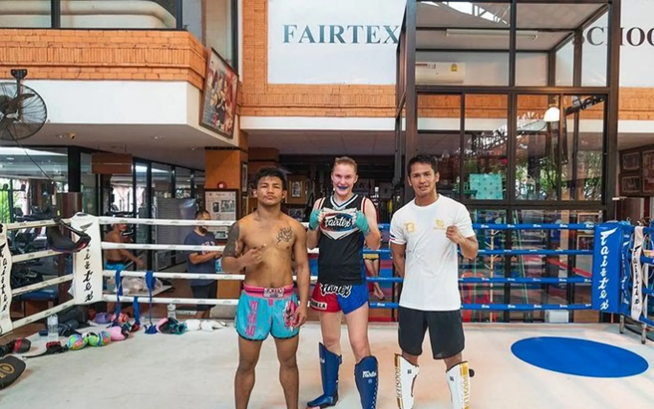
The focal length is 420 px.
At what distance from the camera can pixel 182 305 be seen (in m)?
5.45

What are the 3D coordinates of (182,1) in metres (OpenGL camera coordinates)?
(-1.59, 2.23, -4.64)

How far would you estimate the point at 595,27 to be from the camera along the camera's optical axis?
198 inches

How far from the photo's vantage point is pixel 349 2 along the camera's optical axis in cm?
668

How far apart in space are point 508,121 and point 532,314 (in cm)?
228

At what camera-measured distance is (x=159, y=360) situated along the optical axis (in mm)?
3297

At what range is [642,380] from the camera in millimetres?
2998

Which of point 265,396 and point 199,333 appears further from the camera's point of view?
point 199,333

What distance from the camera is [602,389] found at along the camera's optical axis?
2850 millimetres

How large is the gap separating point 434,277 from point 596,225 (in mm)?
2750

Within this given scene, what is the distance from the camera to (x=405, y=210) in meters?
2.42

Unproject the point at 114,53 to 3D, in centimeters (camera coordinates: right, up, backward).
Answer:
(-225, 160, -446)

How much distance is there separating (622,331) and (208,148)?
585cm

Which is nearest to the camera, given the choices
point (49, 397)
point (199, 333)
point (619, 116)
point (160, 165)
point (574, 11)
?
point (49, 397)

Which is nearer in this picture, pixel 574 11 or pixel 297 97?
pixel 574 11

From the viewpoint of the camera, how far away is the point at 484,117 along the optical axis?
16.5ft

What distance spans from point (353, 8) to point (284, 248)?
5489mm

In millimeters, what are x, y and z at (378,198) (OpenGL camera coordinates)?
(1791, 220, -14711)

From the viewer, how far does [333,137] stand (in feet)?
26.1

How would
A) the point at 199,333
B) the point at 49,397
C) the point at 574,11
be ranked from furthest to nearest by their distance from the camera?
the point at 574,11 > the point at 199,333 > the point at 49,397

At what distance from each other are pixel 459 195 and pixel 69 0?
4.79 m

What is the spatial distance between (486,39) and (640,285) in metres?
3.69

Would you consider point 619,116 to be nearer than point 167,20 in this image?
No
